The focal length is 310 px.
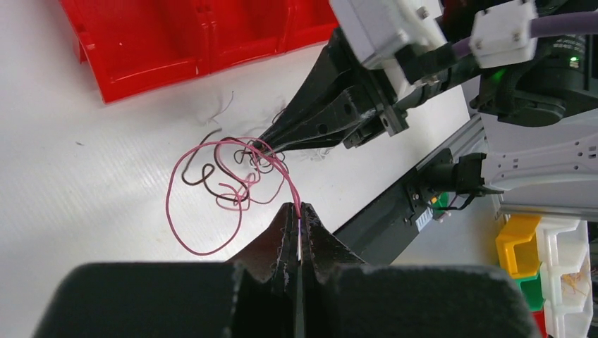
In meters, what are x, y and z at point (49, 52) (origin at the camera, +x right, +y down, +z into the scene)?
(-0.258, -0.122, 0.307)

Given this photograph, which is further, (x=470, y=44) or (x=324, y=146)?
(x=324, y=146)

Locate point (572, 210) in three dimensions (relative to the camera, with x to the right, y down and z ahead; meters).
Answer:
(0.695, 0.101, 0.779)

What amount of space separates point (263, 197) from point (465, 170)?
1.373 ft

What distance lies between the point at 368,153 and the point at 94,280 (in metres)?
0.565

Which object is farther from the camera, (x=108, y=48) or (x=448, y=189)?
(x=448, y=189)

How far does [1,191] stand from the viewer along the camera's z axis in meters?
0.284

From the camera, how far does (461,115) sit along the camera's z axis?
789 millimetres

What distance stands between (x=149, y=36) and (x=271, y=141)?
0.749ft

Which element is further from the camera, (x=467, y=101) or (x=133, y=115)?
(x=467, y=101)

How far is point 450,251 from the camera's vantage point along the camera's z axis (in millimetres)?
736

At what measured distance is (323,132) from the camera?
0.762 feet

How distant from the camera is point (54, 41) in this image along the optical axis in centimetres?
31.0

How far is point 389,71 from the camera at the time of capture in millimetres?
186

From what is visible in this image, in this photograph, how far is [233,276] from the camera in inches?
1.32

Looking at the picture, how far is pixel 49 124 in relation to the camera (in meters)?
0.305

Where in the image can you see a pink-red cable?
(211, 204)

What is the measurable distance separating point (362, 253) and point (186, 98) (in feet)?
1.285
